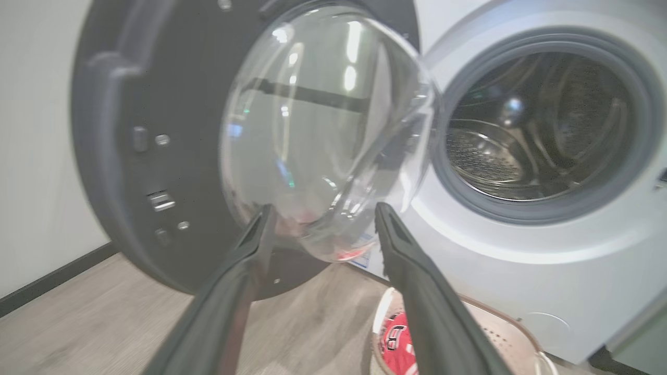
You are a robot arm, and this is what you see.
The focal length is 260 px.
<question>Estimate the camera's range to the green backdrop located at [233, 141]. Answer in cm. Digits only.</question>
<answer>Can't see any green backdrop</answer>
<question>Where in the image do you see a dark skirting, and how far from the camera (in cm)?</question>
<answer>[47, 282], 67.6cm</answer>
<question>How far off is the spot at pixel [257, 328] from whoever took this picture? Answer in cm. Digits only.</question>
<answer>60.7</answer>
